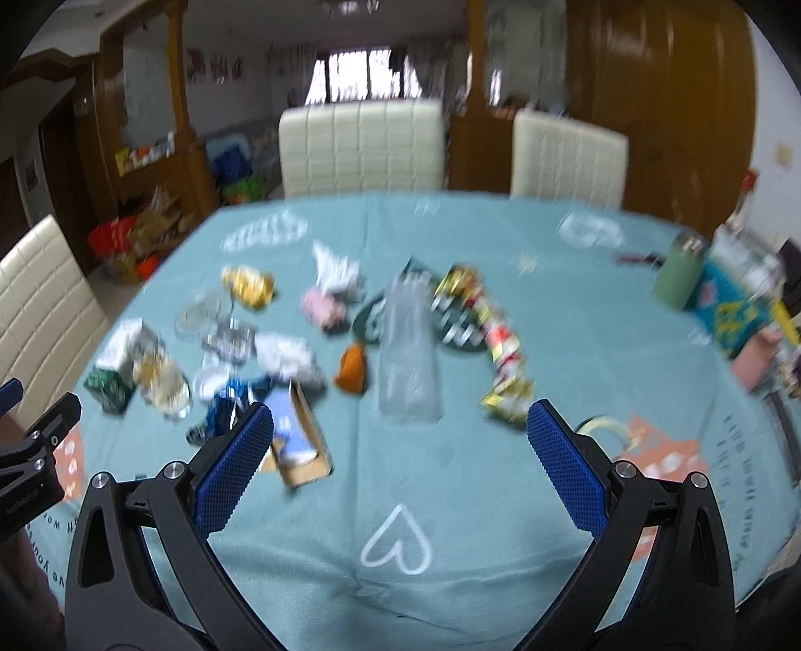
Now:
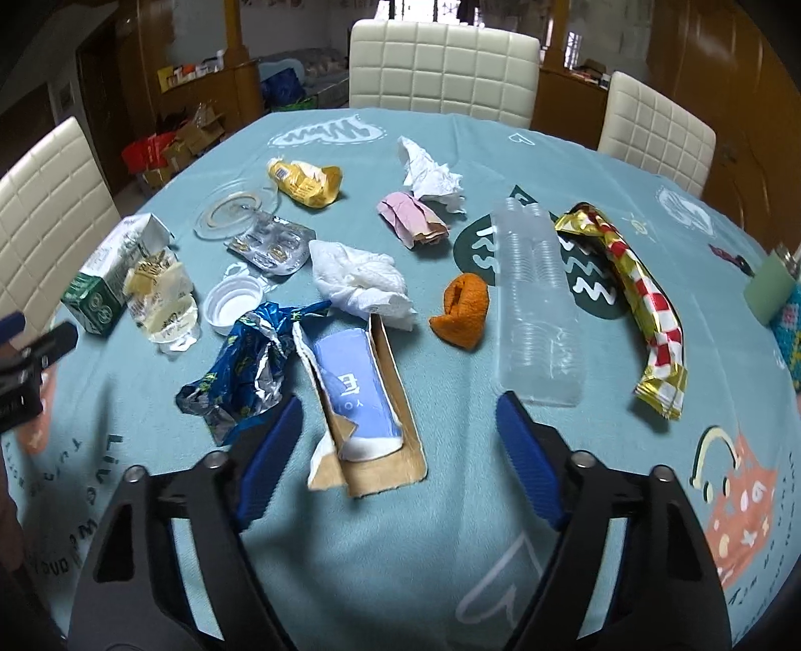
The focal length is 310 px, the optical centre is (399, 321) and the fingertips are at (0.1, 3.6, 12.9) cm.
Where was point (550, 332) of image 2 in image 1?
[407, 375]
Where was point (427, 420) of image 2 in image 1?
[332, 439]
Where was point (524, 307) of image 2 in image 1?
[391, 360]
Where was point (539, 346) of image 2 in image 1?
[398, 386]
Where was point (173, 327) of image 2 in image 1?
[173, 401]
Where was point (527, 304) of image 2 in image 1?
[393, 358]
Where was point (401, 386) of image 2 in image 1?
[313, 420]
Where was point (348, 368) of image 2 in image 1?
[284, 414]
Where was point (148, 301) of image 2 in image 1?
[154, 384]
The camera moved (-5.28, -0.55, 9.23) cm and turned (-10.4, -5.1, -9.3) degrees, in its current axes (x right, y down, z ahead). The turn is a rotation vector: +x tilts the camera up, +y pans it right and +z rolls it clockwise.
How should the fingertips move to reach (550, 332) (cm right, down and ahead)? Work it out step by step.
Same point in image 1: (407, 375)
Lens distortion: too large to triangulate
Depth by eye ≈ 14.2 cm
Right of the camera ≈ 7.6 cm
Down from the camera ≈ 0.6 cm
Offset = (right, down, depth) − fingertips = (7.6, 0.6, 14.2) − (0.1, 3.6, 12.9) = (7.5, -3.0, 1.3) cm
Would closing now pinch that exact spot? no
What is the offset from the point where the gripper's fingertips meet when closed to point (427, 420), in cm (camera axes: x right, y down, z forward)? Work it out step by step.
Same point in image 1: (332, 439)
Lens distortion: too large to triangulate
Depth by eye ≈ 13.7 cm
Right of the camera ≈ 1.3 cm
Down from the camera ≈ 4.6 cm
Offset = (right, down, depth) − fingertips = (1.3, 4.6, 13.7) − (0.1, 3.6, 12.9) = (1.2, 1.0, 0.8) cm
Would closing now pinch that exact spot? maybe
